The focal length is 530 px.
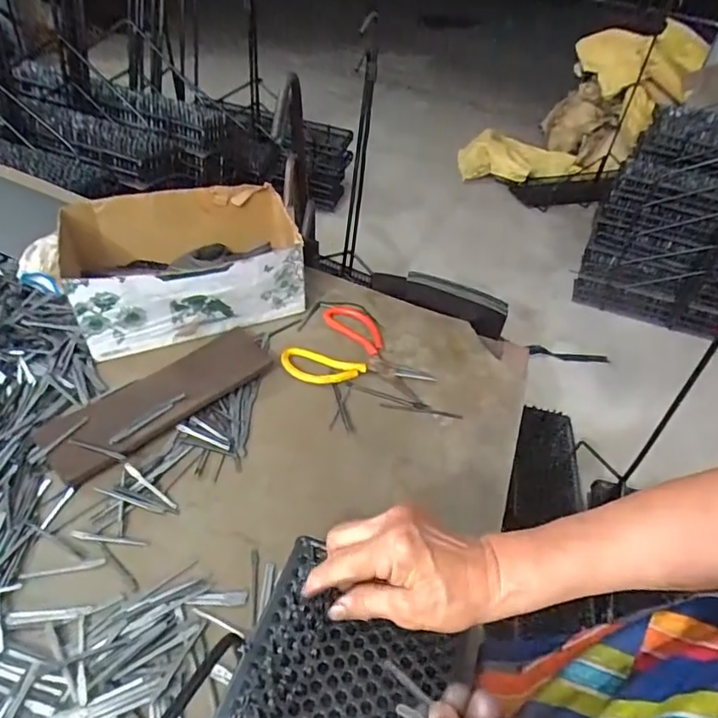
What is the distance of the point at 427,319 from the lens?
774 mm

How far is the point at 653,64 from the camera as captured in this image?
1652 millimetres

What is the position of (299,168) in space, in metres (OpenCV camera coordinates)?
(-0.078, -0.248, 0.694)

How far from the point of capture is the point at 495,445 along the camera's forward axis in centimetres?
60.5

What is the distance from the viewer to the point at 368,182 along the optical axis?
203.5 centimetres

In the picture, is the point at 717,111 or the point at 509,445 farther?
the point at 717,111

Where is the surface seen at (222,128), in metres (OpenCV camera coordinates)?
(-0.364, -0.616, 1.427)

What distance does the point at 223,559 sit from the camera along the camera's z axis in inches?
19.18

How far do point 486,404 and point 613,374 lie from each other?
97.9 cm

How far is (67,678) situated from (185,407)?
0.270 meters

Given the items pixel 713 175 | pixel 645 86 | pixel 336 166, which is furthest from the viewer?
pixel 336 166

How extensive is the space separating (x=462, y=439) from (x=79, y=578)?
0.401 metres

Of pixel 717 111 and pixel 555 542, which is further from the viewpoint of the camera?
pixel 717 111

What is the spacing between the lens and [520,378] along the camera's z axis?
0.680 m

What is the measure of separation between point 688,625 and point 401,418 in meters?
0.328

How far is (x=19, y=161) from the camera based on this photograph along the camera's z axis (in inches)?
40.38

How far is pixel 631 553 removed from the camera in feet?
1.122

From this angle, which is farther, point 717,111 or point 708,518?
point 717,111

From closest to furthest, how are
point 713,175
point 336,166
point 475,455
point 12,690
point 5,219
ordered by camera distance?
point 12,690
point 475,455
point 5,219
point 713,175
point 336,166

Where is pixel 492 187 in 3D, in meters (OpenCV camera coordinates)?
(0.551, -0.709, 2.201)

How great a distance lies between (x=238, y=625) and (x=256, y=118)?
215.9 centimetres

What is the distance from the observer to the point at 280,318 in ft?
2.373

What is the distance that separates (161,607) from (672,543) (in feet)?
1.285
